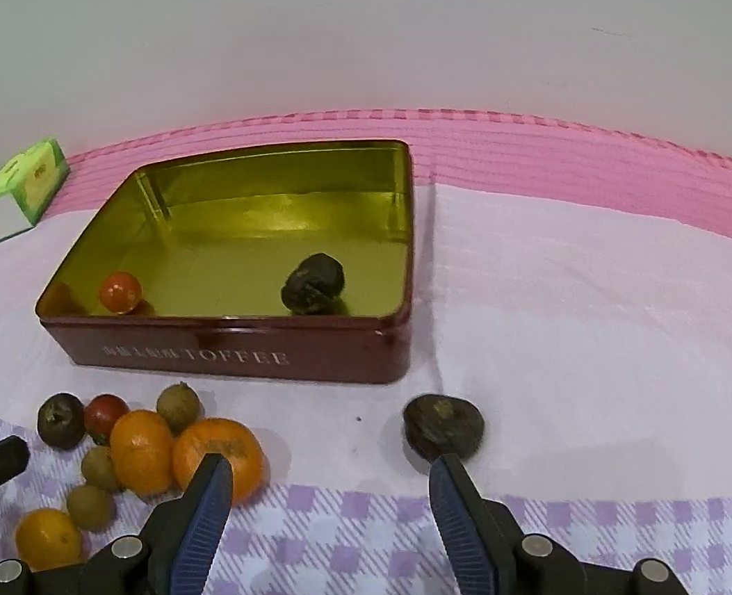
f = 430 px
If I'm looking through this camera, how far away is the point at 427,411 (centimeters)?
18.3 centimeters
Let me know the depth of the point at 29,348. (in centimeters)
25.8 centimeters
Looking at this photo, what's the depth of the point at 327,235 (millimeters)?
308 millimeters
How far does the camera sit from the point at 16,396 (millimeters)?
227 millimeters
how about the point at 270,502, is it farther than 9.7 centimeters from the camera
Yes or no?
yes
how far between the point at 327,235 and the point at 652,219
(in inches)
11.0 inches
